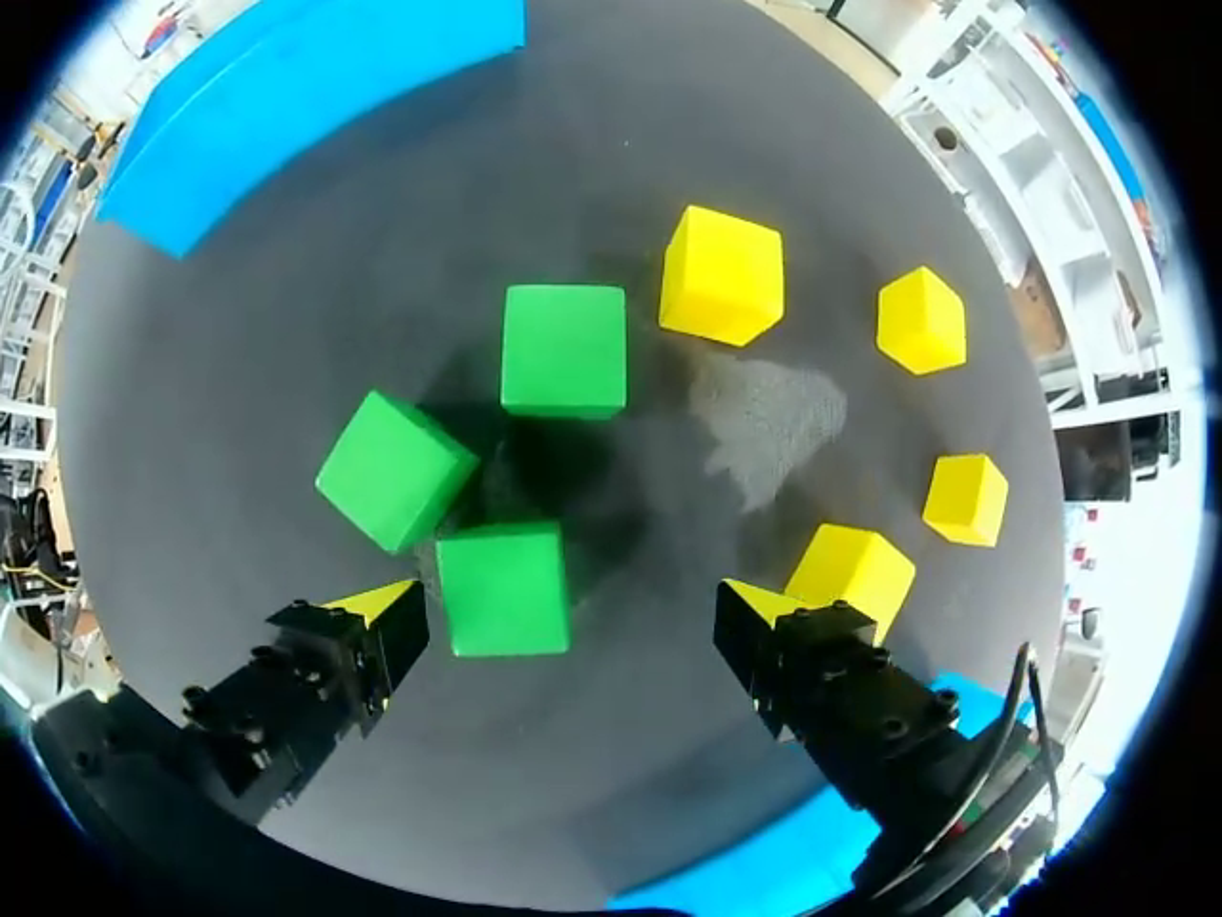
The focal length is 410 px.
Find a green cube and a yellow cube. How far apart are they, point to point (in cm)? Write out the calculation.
Green cube: at (566, 333), depth ≈ 9.0 cm
Yellow cube: at (722, 276), depth ≈ 9.4 cm
Gap across the image ≈ 4.4 cm
Depth gap = 9.4 − 9.0 = 0.4 cm
Total distance = √(gap across the image² + depth gap²) = √(4.4² + 0.4²) = 4.4 cm
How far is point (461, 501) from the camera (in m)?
0.114
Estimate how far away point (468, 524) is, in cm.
11.4
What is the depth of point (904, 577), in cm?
8.8
